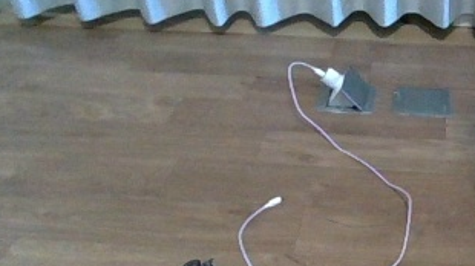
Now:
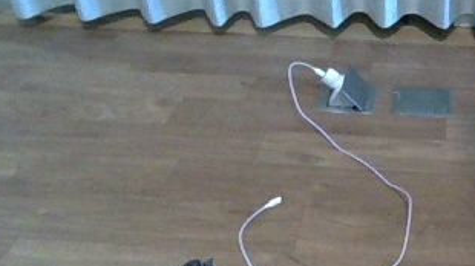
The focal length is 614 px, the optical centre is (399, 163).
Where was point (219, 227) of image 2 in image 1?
[219, 226]
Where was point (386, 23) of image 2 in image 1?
[386, 22]
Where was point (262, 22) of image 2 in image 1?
[262, 21]
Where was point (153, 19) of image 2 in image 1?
[153, 19]
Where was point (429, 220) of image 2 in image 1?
[429, 220]
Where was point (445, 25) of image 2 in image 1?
[444, 24]
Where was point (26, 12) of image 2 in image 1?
[26, 12]
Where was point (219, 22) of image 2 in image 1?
[219, 21]
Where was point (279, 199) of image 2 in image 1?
[279, 199]
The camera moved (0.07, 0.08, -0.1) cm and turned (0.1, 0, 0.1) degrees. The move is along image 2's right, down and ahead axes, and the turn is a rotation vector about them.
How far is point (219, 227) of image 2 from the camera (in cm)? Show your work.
Match in image 1: (219, 226)
Lens distortion: small
With the camera's turn undone = (219, 226) rotated by (-0.1, 0, -0.1) degrees = (219, 227)
Parallax in x = 219 − 219 = 0 px, too small to triangulate
Depth ≈ 95.3 cm
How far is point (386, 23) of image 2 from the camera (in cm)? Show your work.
Match in image 1: (386, 22)
Lens distortion: small
With the camera's turn undone = (386, 22) rotated by (-0.1, 0, -0.1) degrees = (386, 23)
Parallax in x = 386 − 386 = 0 px, too small to triangulate
Depth ≈ 156.3 cm
